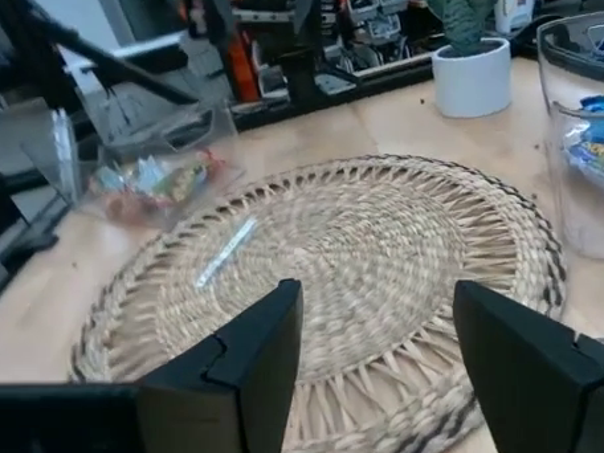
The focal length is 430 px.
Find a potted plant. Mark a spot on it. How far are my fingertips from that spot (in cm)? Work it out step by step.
Where the fingertips would meet: pixel (379, 295), depth ≈ 10.9 cm
Potted plant: pixel (473, 61), depth ≈ 49.3 cm
Forward = object depth − fingertip depth = 49.3 − 10.9 = 38.4 cm
Right of the fingertips ≈ 14.7 cm
Down from the fingertips ≈ -20.5 cm
Total distance = √(forward² + right² + down²) = √(38.4² + 14.7² + (-20.5)²) = 45.9 cm
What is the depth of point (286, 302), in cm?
8.8
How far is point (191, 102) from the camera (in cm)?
65.6
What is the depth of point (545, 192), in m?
0.366
